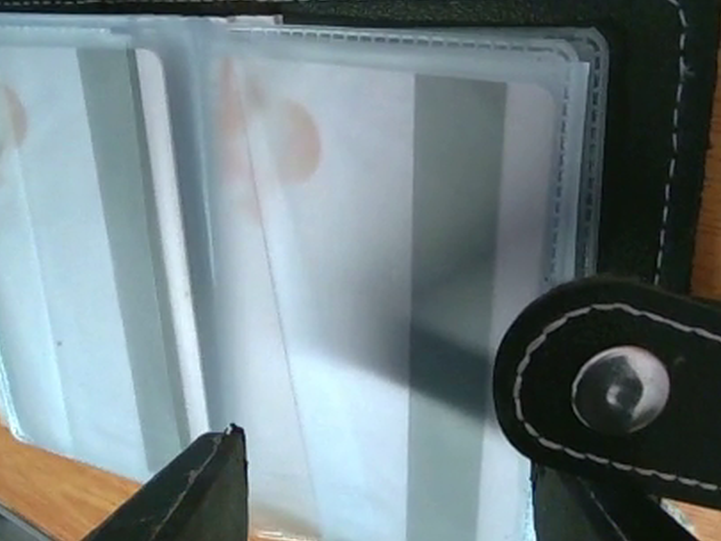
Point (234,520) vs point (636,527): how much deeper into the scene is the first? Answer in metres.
Point (234,520) is farther by 0.031 m.
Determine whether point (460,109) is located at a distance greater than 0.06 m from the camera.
yes
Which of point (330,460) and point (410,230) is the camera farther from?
Looks like point (330,460).
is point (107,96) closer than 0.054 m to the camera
no
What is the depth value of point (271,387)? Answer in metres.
Somewhere near 0.123 m.
